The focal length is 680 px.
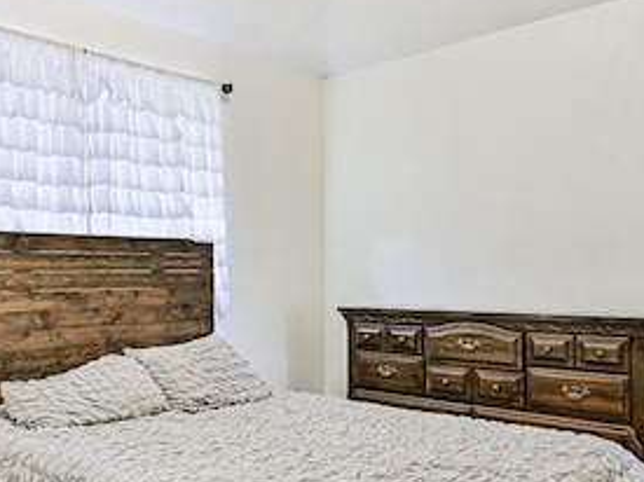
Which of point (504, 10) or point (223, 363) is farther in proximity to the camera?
point (504, 10)

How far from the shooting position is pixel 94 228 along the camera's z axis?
10.4 feet

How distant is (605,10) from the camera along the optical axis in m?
3.80

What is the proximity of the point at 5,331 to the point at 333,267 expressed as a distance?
7.81 feet

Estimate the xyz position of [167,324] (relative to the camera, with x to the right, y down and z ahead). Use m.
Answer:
(-0.80, 0.43, 3.42)

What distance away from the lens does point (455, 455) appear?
2.14m

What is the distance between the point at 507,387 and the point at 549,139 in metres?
1.36

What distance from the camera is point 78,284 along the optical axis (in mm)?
3022

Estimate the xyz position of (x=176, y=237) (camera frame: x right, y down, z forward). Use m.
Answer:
(-0.78, -0.02, 3.56)

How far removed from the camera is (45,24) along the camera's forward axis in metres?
3.08

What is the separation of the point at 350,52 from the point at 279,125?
60 centimetres

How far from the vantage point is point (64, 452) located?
2031mm

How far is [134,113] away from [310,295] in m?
1.75

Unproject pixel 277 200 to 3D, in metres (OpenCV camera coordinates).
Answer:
(-0.30, -0.25, 4.35)

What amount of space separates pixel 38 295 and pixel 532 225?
8.58 feet

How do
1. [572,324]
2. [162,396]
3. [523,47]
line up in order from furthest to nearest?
1. [523,47]
2. [572,324]
3. [162,396]

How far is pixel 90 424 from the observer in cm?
244

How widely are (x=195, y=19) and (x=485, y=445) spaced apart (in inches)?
102

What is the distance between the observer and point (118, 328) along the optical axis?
10.4ft

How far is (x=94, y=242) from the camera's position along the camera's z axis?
3.12m

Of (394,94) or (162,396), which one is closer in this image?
(162,396)

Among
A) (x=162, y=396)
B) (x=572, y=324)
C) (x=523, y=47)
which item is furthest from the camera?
(x=523, y=47)

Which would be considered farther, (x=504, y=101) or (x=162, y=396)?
(x=504, y=101)
